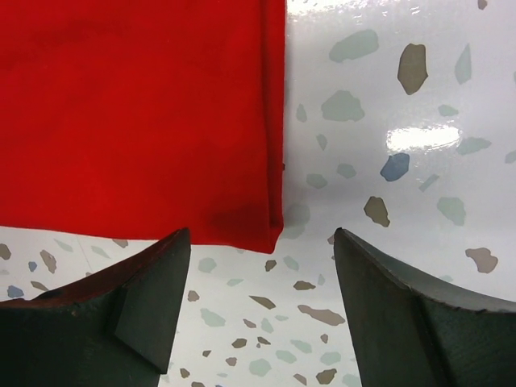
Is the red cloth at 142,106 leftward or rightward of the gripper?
left
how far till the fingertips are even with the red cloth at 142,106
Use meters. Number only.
0.054
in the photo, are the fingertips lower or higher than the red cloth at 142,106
lower
